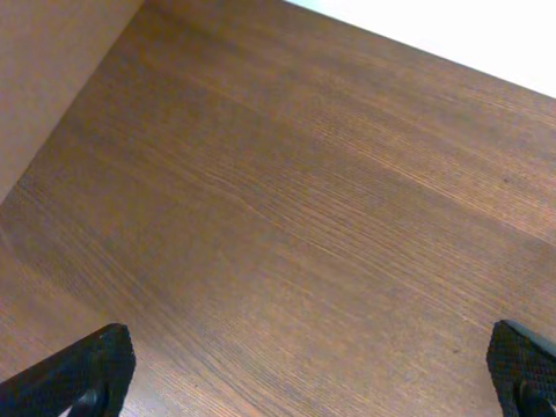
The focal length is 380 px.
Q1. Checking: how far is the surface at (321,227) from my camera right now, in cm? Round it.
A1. approximately 39 centimetres

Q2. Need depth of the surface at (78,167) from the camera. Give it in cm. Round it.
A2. approximately 48 centimetres

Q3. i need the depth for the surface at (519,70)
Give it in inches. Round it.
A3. approximately 15 inches

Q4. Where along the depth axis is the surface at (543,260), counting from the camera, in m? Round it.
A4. approximately 0.33 metres

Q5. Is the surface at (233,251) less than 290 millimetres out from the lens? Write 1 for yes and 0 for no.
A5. 0

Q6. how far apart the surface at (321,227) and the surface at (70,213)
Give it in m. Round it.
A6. approximately 0.30 metres

